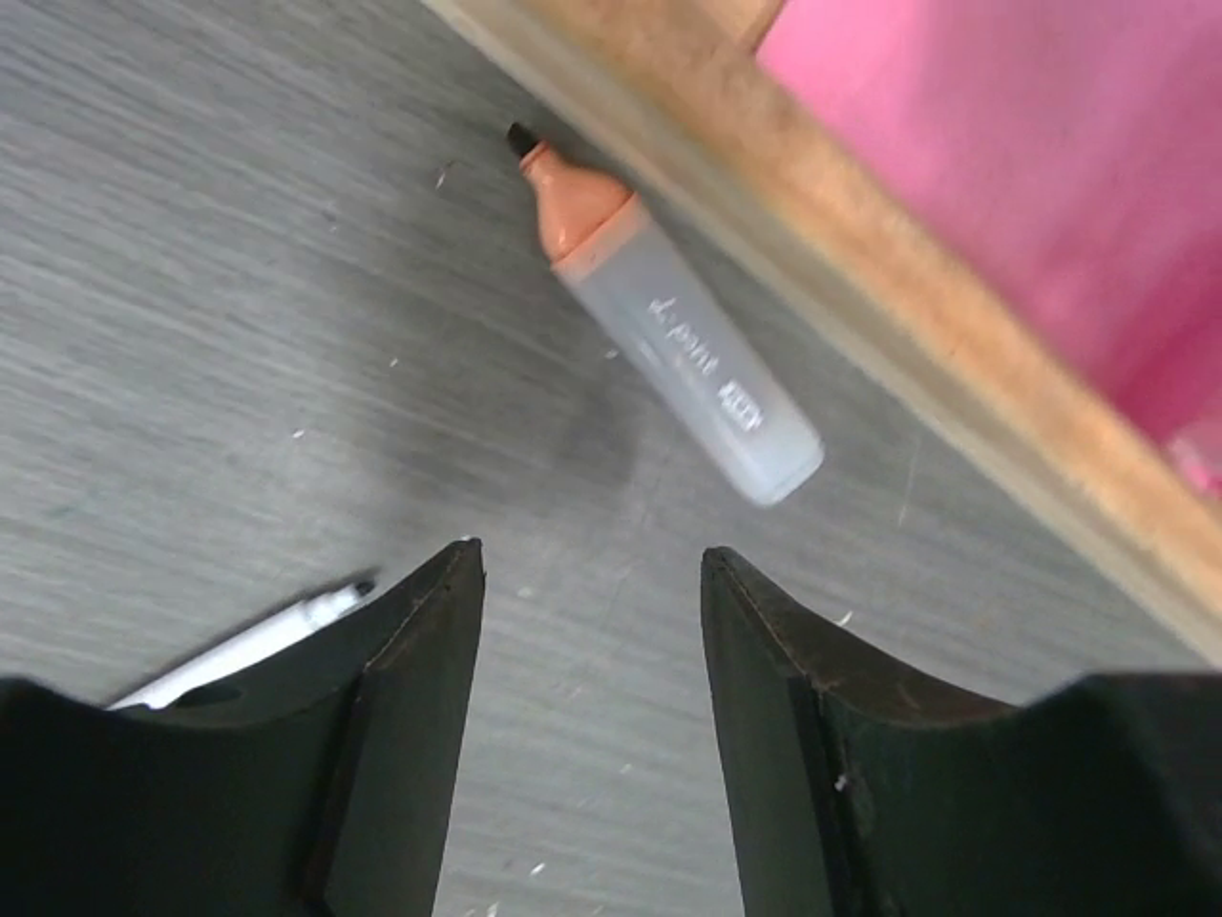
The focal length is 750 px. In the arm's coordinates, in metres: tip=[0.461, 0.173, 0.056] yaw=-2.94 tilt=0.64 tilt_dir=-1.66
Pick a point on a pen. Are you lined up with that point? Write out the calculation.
Pen: pixel (239, 644)
Where the gripper would land, going straight down: (558, 499)
Offset right in the picture ≈ -0.078 m
Offset up in the picture ≈ -0.030 m
Picture right, in the arm's axes = (cos(yaw), sin(yaw)) = (cos(-2.94), sin(-2.94)) = (-0.980, -0.200)
Picture up, in the arm's axes = (-sin(yaw), cos(yaw)) = (0.200, -0.980)
Move = offset right × picture right + offset up × picture up = -0.078 × (-0.980, -0.200) + (-0.030) × (0.200, -0.980) = (0.070, 0.045) m
New position = tip + move = (0.461, 0.173) + (0.070, 0.045) = (0.531, 0.218) m
Distance to move = √(0.070² + 0.045²) = 0.083 m
Lined up (within 0.02 m)? 0.083 ≥ 0.02, so no
